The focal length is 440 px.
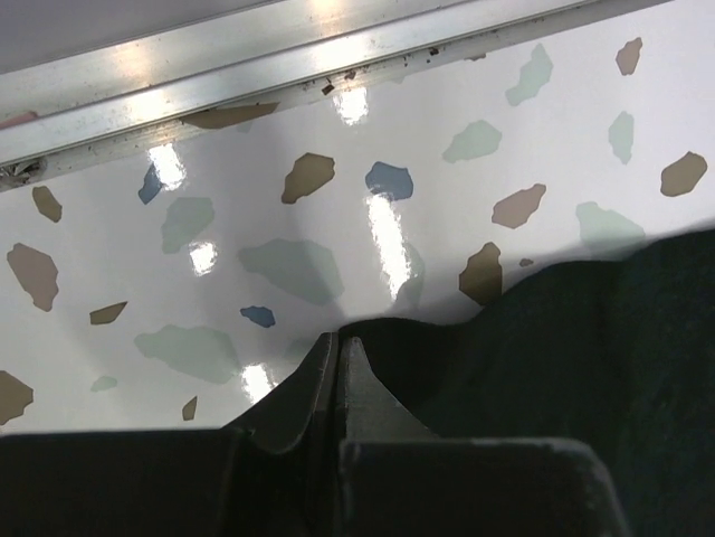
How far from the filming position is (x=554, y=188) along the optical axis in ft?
0.486

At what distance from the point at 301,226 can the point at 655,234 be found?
131 millimetres

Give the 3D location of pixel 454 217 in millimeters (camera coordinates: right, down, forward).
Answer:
(30, -18, 145)

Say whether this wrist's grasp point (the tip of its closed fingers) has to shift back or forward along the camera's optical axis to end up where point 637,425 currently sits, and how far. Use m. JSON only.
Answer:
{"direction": "forward", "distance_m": 0.020}

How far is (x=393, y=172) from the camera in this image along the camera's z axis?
0.449ft

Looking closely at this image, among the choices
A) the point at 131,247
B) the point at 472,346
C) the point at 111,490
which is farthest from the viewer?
the point at 472,346

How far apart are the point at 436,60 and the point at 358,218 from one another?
6.1 centimetres

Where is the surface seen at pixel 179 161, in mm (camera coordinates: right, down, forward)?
(-53, -32, 125)

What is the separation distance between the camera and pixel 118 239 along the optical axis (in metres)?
0.129

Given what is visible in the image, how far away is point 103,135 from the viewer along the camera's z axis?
136mm

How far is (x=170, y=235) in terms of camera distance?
0.131 m

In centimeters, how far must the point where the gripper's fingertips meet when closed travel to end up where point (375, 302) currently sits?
1.8

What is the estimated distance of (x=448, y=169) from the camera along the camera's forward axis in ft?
0.458

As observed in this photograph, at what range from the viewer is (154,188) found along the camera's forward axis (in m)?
0.126

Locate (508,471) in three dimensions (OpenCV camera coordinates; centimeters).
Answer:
(1.1, 1.5, 3.2)

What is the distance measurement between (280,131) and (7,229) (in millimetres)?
83

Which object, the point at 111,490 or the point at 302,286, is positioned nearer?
the point at 111,490

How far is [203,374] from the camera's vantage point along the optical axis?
14.6cm

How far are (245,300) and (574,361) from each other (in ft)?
0.397

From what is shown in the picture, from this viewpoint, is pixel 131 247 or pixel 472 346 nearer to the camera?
pixel 131 247

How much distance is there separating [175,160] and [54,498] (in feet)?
0.363

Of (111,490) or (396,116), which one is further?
(396,116)

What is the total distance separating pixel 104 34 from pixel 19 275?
0.272 feet

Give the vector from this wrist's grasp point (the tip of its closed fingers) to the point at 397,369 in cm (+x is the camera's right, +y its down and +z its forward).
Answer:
(2.0, 1.0, 0.5)

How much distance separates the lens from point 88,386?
141mm

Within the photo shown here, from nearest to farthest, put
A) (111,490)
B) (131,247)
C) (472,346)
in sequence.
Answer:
(111,490)
(131,247)
(472,346)

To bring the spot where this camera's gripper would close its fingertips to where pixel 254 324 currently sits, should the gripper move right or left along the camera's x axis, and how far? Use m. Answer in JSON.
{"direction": "left", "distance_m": 0.028}
